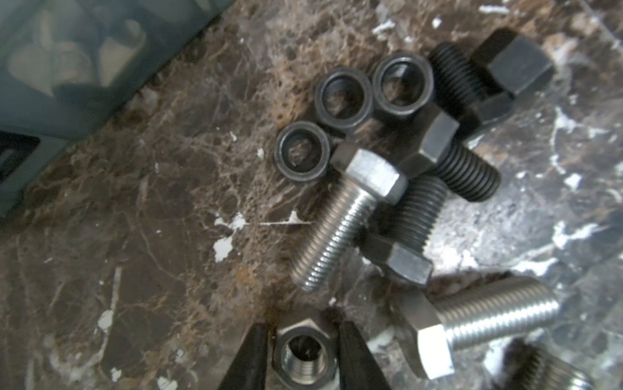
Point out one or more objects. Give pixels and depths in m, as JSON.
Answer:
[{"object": "silver hex nut", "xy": [305, 359], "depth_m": 0.098}]

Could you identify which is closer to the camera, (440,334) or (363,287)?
(440,334)

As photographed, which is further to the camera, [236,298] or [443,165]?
[236,298]

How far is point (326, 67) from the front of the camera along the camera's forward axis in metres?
0.099

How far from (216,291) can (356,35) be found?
114 mm

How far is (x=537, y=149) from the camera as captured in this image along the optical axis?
0.306 ft

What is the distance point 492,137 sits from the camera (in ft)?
0.309

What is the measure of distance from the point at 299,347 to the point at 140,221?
0.085 m

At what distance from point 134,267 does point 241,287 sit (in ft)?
0.163

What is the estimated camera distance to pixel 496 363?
9.4cm

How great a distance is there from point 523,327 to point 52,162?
19.7cm

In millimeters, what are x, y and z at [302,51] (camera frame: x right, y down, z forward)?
(-4, -55, 100)

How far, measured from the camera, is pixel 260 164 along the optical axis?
0.101 metres

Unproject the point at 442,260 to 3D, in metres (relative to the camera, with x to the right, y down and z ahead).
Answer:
(0.050, 0.024, 0.095)

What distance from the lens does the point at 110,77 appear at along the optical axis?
8.8 centimetres

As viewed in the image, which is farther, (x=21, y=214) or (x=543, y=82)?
(x=21, y=214)

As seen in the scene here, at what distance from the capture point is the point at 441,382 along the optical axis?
9.5 centimetres

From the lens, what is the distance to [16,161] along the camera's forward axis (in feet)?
0.292
